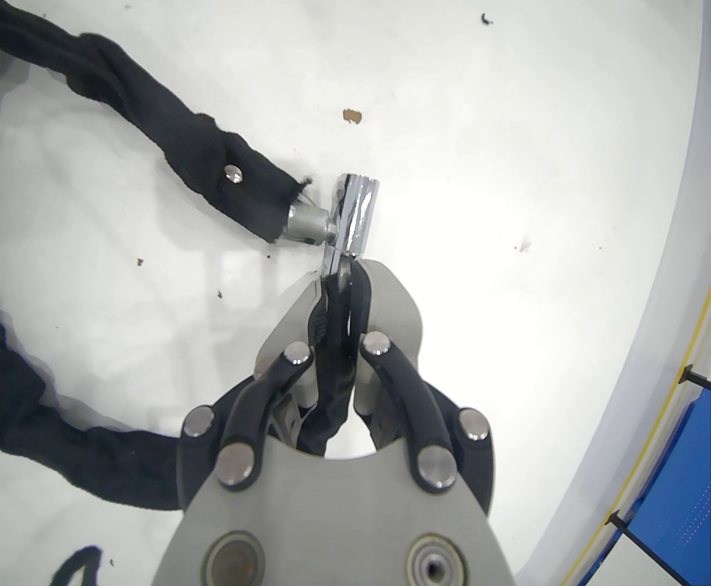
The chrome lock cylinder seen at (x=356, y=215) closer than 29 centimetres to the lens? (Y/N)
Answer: Y
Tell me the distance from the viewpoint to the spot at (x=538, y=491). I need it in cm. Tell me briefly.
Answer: The spot at (x=538, y=491) is at a depth of 26.8 centimetres.
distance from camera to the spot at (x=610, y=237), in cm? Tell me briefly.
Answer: The depth of the spot at (x=610, y=237) is 19.4 centimetres.
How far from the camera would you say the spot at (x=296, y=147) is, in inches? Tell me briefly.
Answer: The camera is separated from the spot at (x=296, y=147) by 4.7 inches.
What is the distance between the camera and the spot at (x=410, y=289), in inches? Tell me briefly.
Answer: From the lens, the spot at (x=410, y=289) is about 6.1 inches away.
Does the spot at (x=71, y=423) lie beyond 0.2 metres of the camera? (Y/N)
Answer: N
